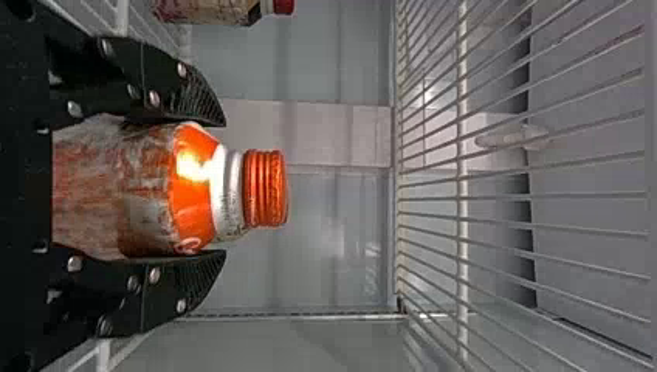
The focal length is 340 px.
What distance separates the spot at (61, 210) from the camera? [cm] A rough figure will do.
I'd estimate 14 cm.
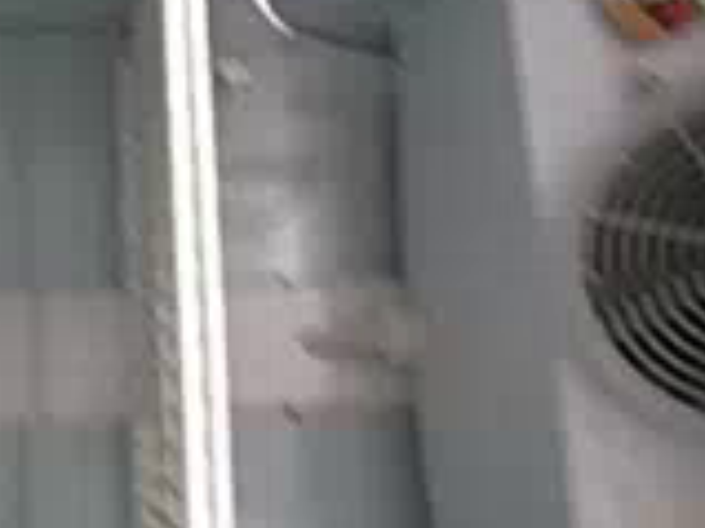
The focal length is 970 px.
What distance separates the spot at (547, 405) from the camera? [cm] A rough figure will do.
I'd estimate 52 cm.
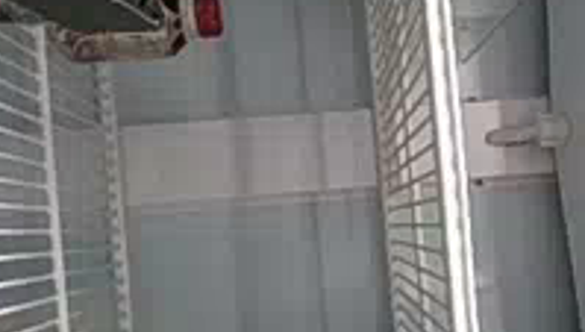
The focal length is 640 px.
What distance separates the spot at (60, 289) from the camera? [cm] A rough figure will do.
I'd estimate 51 cm.
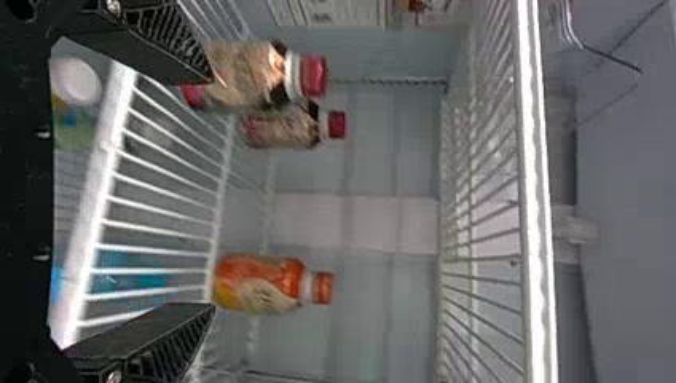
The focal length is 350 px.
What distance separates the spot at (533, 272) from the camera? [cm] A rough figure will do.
I'd estimate 19 cm.
